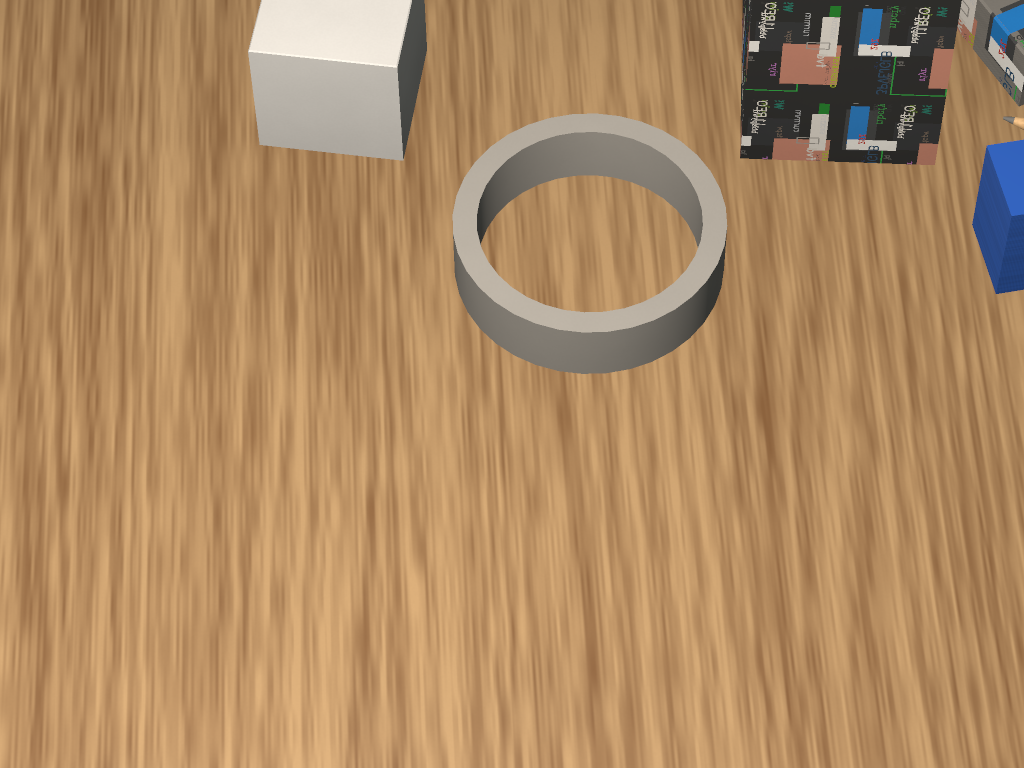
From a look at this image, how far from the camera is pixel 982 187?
1.046 metres

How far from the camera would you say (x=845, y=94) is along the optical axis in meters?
1.053

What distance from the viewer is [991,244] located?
41.21 inches

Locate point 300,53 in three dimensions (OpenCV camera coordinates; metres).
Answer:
(-0.071, -0.112, 1.048)

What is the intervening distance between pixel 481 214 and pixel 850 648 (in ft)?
0.655

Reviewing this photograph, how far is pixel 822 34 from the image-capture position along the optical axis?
1.028 m

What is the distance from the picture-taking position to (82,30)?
1122mm

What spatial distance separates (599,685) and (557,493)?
0.072 metres

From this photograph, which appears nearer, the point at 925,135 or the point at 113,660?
the point at 113,660

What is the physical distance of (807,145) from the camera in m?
1.077

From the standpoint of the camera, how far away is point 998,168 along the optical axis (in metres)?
1.027

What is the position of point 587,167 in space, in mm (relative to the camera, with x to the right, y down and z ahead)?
(26, -75, 1078)

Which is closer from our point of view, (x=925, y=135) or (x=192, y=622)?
(x=192, y=622)

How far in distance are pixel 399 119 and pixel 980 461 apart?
231 mm

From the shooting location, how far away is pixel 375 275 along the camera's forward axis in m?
1.059

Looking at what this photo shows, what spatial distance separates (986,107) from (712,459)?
0.179m

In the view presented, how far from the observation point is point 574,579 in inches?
38.99

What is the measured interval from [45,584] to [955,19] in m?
0.348

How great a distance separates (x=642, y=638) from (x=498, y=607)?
0.154ft

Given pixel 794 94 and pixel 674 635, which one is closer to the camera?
pixel 674 635

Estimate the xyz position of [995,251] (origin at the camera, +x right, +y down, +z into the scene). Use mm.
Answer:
(163, -45, 1043)
